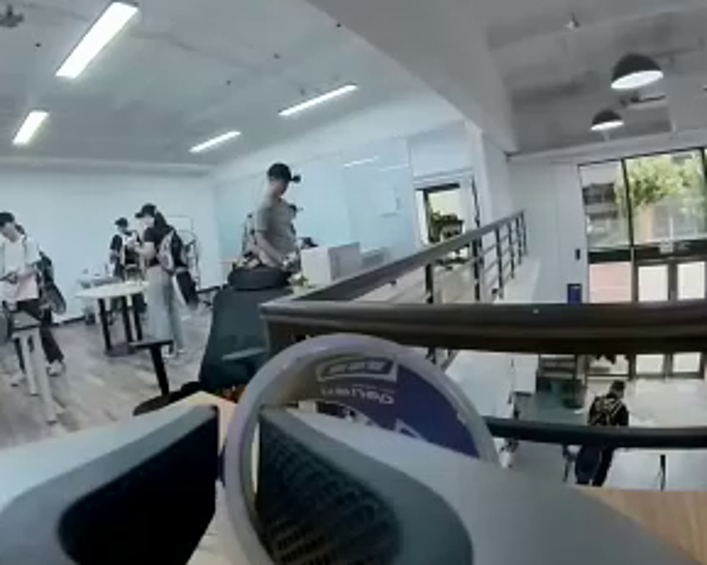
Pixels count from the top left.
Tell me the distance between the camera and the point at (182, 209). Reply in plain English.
Approximately 18.2ft.
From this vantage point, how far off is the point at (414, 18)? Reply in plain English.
Looks like 6.5ft.
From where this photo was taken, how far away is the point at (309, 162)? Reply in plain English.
Estimated at 18.6ft.
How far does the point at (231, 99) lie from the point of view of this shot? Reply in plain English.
17.4ft.
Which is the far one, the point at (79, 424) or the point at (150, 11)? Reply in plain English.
The point at (150, 11), it's more distant.
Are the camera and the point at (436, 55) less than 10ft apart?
Yep
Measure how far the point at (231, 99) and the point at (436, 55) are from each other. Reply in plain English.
13.7ft or so.
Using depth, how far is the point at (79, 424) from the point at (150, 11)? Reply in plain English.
My estimate is 12.9ft.
